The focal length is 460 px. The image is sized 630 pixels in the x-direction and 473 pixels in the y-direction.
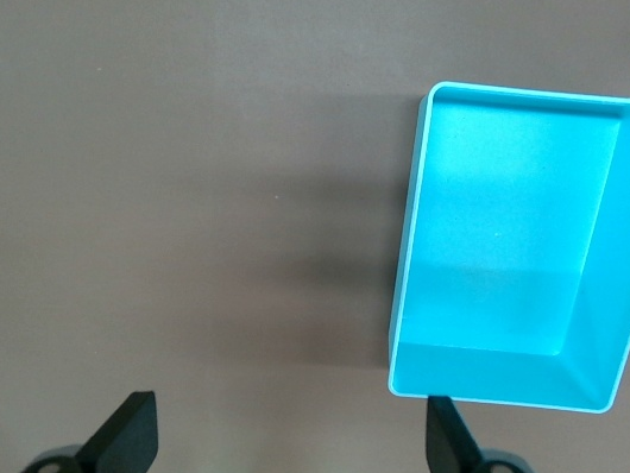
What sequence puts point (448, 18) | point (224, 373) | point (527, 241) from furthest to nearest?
point (224, 373), point (527, 241), point (448, 18)

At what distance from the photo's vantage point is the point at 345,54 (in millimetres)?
490

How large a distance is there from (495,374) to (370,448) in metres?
0.211

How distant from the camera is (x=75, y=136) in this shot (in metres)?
0.530

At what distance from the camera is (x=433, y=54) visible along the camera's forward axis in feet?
1.590

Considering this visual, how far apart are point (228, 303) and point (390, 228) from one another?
0.722 feet

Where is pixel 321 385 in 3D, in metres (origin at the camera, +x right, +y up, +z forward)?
(0.009, -0.196, 0.601)

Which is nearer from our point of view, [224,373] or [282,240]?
[282,240]

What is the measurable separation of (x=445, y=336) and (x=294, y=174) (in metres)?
0.276

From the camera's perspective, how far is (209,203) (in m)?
0.543

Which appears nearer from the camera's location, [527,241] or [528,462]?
[527,241]

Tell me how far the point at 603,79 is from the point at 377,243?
0.985 ft

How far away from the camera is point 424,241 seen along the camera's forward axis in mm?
542

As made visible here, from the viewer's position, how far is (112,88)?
513 millimetres

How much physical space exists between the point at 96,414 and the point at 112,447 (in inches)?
23.68

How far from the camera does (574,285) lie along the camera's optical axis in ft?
1.793

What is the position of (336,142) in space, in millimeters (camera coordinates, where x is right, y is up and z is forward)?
(25, 106, 516)

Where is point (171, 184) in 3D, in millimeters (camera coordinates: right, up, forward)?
(-167, 60, 540)

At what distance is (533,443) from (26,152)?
0.738 metres

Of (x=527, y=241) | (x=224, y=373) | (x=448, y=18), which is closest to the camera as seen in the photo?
(x=448, y=18)

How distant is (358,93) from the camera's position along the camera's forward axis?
500 mm

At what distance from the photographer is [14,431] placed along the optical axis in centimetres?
64.8
